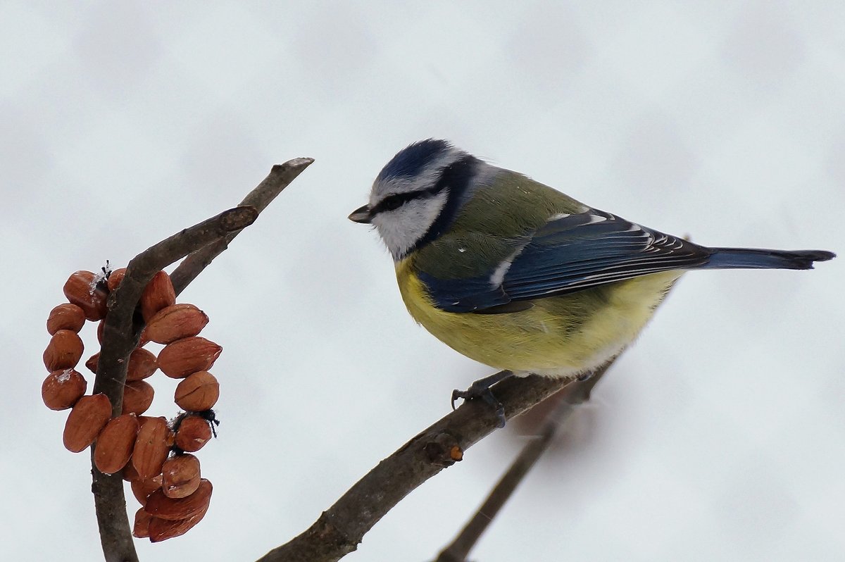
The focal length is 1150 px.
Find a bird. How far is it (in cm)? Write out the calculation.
Location: (528, 263)
Edges: (349, 216), (832, 257)
Size in the image = √((832 - 349)² + (257 - 216)²) = 485 px
Real size ≈ 11.3 cm
Distance = focal length × real size / size in the image = 1150 × 11.3 / 485 = 26.8 cm
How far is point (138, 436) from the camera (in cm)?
17.8
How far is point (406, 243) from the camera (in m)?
0.281
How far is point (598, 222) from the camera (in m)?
0.274
